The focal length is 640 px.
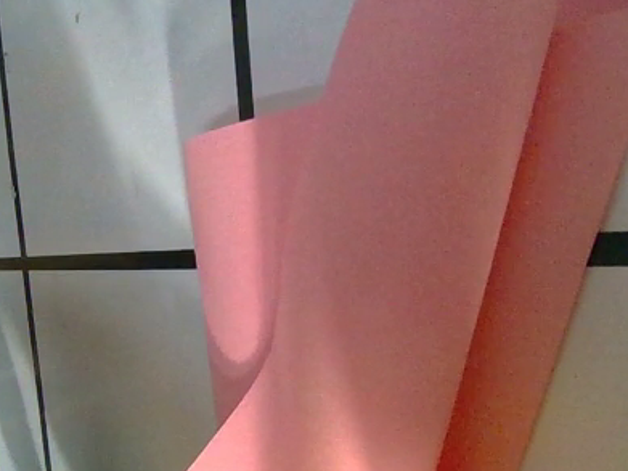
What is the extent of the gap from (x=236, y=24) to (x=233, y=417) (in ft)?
0.22

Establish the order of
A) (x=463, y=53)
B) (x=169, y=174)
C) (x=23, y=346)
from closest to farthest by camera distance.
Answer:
(x=463, y=53)
(x=169, y=174)
(x=23, y=346)

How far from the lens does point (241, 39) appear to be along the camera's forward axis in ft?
0.37

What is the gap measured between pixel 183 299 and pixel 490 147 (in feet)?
0.25

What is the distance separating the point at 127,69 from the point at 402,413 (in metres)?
0.10

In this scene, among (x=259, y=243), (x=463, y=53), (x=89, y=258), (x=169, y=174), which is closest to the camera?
(x=463, y=53)

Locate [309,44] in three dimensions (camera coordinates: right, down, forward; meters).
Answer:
(-0.001, -0.030, 0.103)

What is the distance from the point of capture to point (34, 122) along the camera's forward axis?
0.557 ft

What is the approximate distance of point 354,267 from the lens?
0.08m

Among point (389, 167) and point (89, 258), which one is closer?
point (389, 167)

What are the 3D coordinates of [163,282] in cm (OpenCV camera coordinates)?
(-3.2, 1.0, 13.5)

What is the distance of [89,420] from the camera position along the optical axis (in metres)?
0.16

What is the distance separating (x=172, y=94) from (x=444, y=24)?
67 mm

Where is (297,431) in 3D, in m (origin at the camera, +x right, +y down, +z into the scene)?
(-0.002, 0.029, 0.092)

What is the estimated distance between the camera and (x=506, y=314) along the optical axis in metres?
0.08

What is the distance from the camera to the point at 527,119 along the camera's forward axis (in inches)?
3.01

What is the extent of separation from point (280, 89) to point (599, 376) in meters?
0.07

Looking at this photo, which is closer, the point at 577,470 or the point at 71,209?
the point at 577,470

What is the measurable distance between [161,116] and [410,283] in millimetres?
73

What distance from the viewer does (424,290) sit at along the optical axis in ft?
0.26

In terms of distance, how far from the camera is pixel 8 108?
18.0 centimetres

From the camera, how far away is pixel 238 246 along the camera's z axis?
0.363 feet

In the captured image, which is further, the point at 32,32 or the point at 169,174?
the point at 32,32
